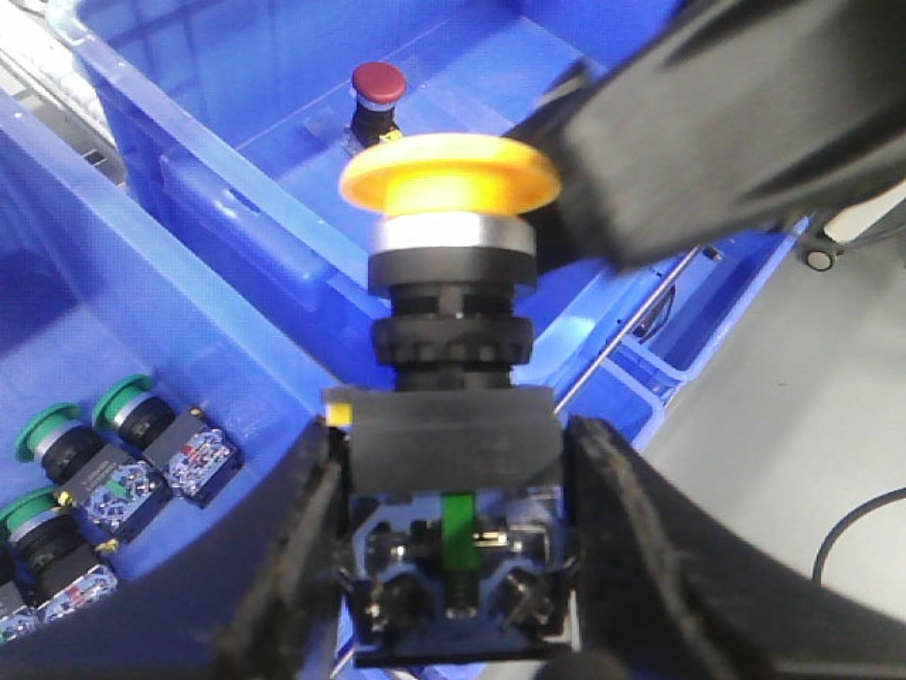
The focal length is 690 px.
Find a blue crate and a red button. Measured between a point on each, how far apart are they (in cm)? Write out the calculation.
Blue crate: pixel (224, 92), depth ≈ 48.3 cm
Red button: pixel (378, 81), depth ≈ 49.4 cm
Offset across the image ≈ 10.6 cm
Depth offset = 49.4 − 48.3 = 1.1 cm
Distance = √(offset across the image² + depth offset²) = √(10.6² + 1.1²) = 10.7 cm
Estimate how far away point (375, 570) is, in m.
0.11
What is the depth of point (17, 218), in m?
0.40
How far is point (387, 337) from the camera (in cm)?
11.6
